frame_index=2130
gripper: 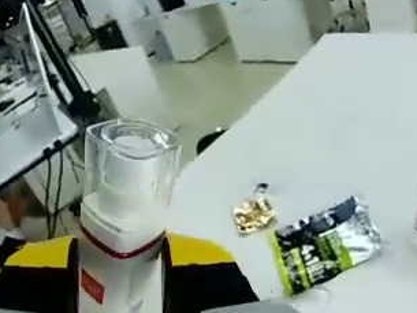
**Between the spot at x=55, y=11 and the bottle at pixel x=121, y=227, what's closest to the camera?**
the bottle at pixel x=121, y=227

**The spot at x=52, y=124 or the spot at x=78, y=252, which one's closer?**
the spot at x=78, y=252

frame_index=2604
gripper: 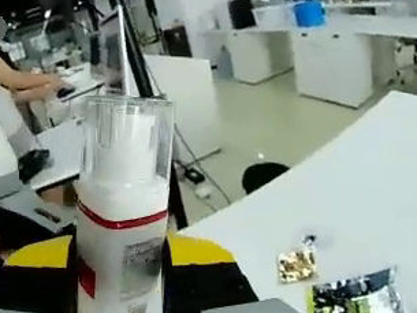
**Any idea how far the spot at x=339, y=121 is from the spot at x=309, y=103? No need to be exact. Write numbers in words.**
fifty-four centimetres

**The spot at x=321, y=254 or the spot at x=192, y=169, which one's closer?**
the spot at x=321, y=254

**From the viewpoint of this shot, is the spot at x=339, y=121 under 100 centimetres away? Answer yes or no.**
no

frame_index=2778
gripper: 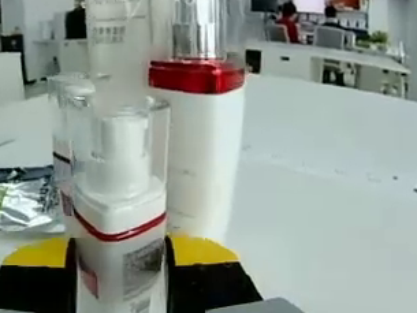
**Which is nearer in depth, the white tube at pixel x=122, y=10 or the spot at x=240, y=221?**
the white tube at pixel x=122, y=10

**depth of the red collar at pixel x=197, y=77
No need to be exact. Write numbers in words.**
eleven centimetres

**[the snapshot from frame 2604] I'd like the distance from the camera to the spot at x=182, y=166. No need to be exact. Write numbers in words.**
two hundred twenty-two centimetres

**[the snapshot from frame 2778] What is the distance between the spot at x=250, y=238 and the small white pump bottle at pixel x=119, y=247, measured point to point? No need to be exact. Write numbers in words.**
fourteen centimetres

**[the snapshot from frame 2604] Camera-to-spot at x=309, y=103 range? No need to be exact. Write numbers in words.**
two hundred eighty-seven centimetres

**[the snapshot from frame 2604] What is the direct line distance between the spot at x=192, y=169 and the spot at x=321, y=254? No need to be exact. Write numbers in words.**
one hundred seventy-two centimetres

